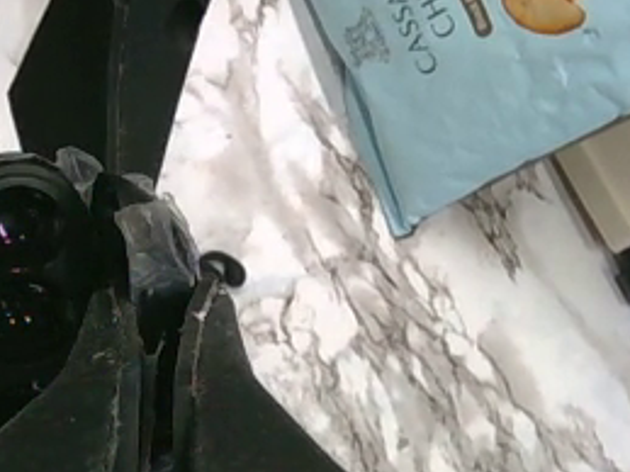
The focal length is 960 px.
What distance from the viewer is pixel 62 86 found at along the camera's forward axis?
186 mm

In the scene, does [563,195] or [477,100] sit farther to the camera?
[563,195]

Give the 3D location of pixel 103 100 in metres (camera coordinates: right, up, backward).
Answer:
(-0.038, 0.024, -0.169)

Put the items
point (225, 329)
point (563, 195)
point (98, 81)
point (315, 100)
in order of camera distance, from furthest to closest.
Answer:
point (563, 195) > point (315, 100) > point (98, 81) > point (225, 329)

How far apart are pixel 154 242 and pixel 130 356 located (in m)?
0.027

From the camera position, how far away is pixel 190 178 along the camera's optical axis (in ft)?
1.623

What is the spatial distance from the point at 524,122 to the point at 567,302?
0.140 m

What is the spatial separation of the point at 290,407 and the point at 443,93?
6.78 inches

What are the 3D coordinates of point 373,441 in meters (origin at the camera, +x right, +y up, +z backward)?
(0.028, -0.102, -0.490)

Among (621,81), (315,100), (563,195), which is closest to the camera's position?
(621,81)

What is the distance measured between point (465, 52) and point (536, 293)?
0.514 feet

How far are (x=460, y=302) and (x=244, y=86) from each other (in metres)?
0.167

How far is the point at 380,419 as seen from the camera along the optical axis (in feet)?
1.625

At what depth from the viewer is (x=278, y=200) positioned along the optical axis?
20.07 inches

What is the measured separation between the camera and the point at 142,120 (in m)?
0.172

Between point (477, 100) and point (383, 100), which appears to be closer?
point (477, 100)

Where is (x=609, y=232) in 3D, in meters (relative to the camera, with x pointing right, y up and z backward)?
(0.164, 0.003, -0.556)

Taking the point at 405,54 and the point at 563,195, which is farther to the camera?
the point at 563,195

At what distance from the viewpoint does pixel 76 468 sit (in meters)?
0.081

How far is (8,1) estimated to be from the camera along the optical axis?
19.06 inches

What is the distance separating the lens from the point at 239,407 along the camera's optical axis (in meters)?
0.097

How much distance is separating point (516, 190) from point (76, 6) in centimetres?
42.8

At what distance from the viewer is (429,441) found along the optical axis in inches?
19.77
